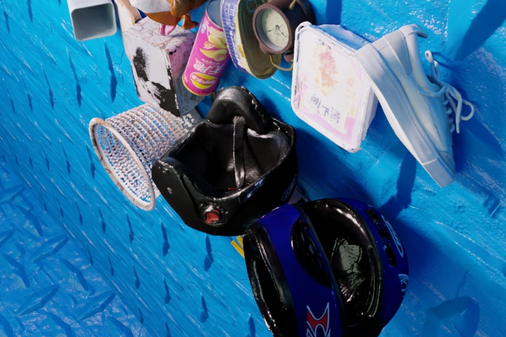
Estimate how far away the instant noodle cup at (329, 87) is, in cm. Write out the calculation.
Opposite edges: (338, 25), (338, 145)
Actual span across the line of sight ~ 17.0 cm
Span in pixels = 145 - 25 = 120 px
Focal length ~ 640 px
Depth = focal length * actual span / span in pixels = 640 * 17.0 / 120 = 90.7 cm
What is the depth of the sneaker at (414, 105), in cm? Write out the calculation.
Opposite edges: (364, 44), (452, 181)
Actual span across the line of sight ~ 20.3 cm
Span in pixels = sqrt((452 - 364)**2 + (181 - 44)**2) = 163 px
Depth = focal length * actual span / span in pixels = 640 * 20.3 / 163 = 79.7 cm
